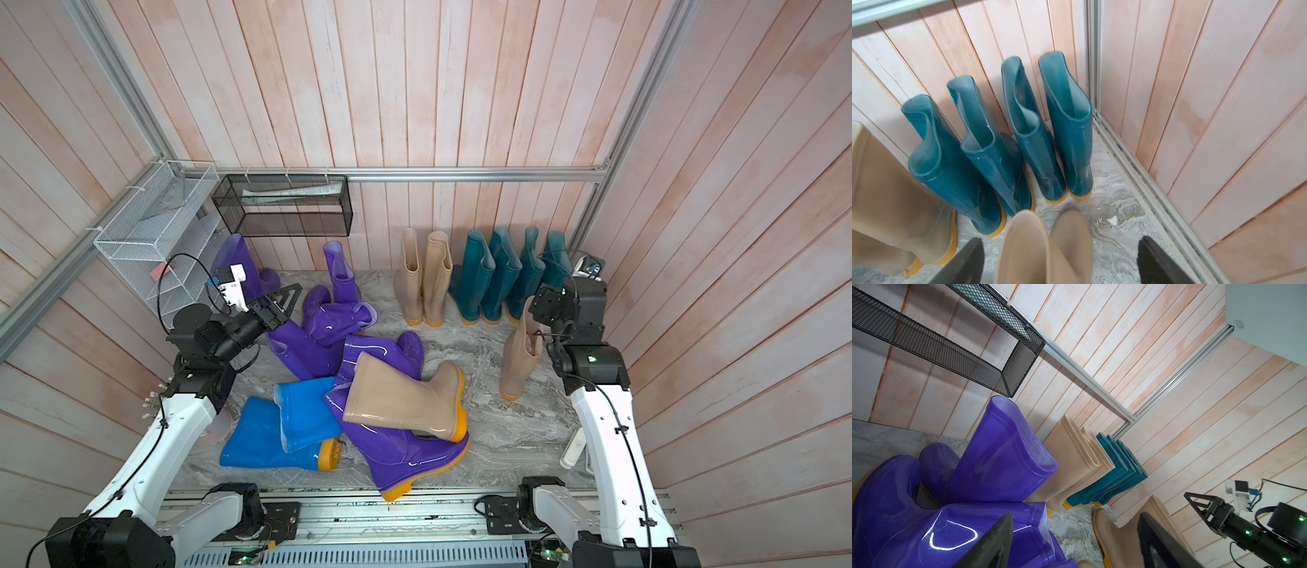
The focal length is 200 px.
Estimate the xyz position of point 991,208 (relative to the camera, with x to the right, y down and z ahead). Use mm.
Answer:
(-172, 119, 384)

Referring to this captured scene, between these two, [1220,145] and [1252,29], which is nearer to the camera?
[1252,29]

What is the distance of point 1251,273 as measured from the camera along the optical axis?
0.36 metres

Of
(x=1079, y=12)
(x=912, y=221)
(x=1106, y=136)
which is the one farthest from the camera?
(x=1106, y=136)

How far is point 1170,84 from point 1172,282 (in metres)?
0.36

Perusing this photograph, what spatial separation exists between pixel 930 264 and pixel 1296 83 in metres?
0.64

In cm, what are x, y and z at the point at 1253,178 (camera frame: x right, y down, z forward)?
(23.5, 4.6, 30.0)

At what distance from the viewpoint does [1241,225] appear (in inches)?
13.68

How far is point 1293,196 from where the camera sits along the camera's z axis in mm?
264

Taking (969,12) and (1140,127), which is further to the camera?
(1140,127)

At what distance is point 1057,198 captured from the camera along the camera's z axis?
1.441ft

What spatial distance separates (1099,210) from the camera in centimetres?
46.0

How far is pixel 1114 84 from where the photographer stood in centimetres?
53.8

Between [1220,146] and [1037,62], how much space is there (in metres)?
0.42

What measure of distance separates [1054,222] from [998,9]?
0.44 metres

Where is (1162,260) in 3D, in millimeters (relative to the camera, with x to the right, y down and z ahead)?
(30, 40, 79)

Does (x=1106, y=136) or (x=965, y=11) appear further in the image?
(x=1106, y=136)

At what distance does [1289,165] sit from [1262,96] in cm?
8.0

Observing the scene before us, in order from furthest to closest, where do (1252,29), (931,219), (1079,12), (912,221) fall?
1. (1079,12)
2. (931,219)
3. (912,221)
4. (1252,29)

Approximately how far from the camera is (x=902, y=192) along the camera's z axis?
305mm

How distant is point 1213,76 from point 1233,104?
44 mm

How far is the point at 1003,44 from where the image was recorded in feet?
1.46

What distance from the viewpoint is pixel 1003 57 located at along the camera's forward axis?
18.19 inches
